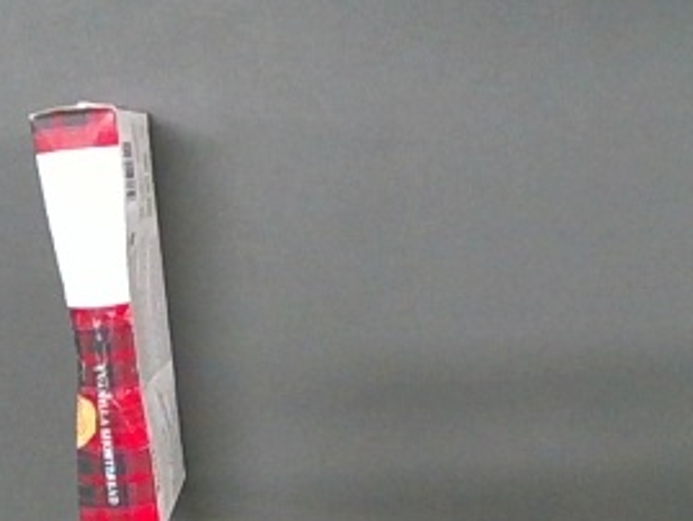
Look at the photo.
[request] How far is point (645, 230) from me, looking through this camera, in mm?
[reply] 543
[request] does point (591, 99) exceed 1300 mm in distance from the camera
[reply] no
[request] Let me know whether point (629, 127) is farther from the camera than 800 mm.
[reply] no
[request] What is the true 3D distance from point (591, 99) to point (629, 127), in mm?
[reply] 26
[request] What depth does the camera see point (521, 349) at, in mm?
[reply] 551
